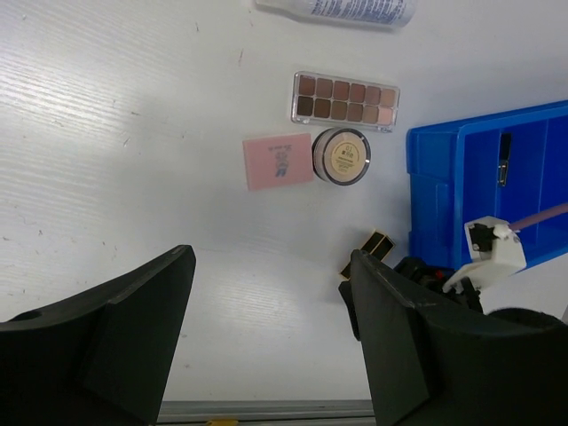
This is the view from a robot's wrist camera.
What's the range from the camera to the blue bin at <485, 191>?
Roughly 44.2 cm from the viewpoint.

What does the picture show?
A gripper's dark fingers are over a pale table holding makeup items, with a blue plastic bin to the right.

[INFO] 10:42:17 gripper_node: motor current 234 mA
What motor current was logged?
234 mA

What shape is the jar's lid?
Round

